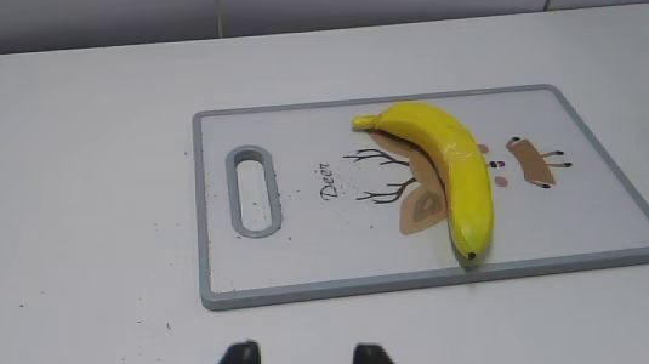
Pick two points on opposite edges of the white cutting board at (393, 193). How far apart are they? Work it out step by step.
Physical size ≈ 35.0 cm
Edges: (198, 212), (621, 173)
Apparent size = sqrt((621 - 198)^2 + (212 - 173)^2) = 425 px
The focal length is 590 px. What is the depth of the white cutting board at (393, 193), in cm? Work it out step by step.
Distance = focal length * physical size / apparent size = 590 * 35.0 / 425 = 48.6 cm
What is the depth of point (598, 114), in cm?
56.5
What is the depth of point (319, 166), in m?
0.502
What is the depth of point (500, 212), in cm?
46.8
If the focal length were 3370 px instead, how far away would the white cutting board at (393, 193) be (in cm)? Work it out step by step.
Distance = focal length * physical size / apparent size = 3370 * 35.0 / 425 = 277.5 cm
